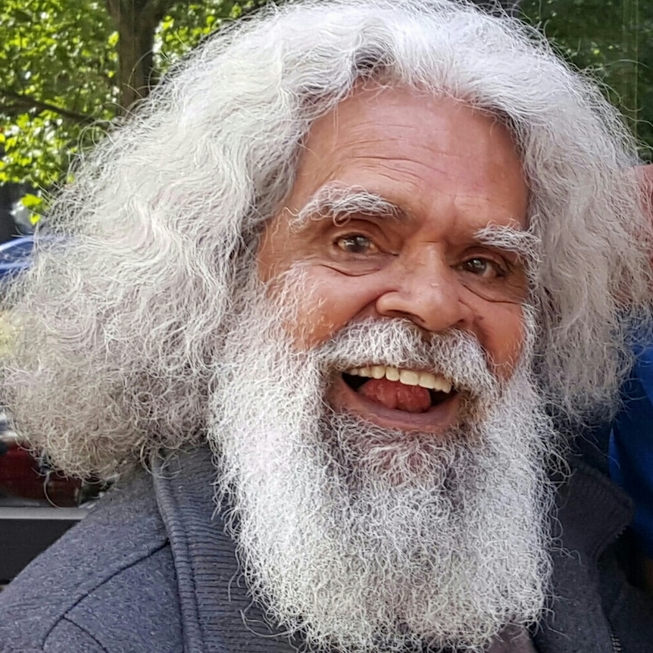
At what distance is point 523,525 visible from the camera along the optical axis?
62.7 inches

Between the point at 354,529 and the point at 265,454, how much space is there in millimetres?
204

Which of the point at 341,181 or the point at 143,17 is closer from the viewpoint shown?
the point at 341,181

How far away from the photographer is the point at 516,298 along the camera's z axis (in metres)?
1.58

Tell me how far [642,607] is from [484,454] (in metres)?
0.52

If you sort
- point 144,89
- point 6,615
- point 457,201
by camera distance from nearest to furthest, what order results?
point 6,615 → point 457,201 → point 144,89

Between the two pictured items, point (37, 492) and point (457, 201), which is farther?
point (37, 492)

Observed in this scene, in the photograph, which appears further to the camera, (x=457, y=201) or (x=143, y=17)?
(x=143, y=17)

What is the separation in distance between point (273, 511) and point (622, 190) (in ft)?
3.41

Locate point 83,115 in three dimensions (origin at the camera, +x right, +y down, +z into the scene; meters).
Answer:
(-0.88, -0.77, 2.94)

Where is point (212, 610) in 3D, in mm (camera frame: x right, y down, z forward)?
(-171, 426, 1217)

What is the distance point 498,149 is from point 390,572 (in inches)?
31.1

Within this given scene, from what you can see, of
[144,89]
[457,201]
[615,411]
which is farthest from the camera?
[144,89]

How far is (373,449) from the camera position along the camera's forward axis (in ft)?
4.56

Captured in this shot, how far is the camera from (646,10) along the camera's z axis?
304 cm

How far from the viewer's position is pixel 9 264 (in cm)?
234

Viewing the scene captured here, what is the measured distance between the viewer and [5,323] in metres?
1.74

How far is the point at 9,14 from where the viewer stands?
297 cm

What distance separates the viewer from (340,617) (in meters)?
1.35

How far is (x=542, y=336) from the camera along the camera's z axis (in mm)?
1795

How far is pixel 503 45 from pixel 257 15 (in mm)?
508

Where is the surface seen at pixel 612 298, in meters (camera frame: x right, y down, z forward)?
(0.65, -0.06, 1.83)

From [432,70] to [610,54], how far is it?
1.74 meters
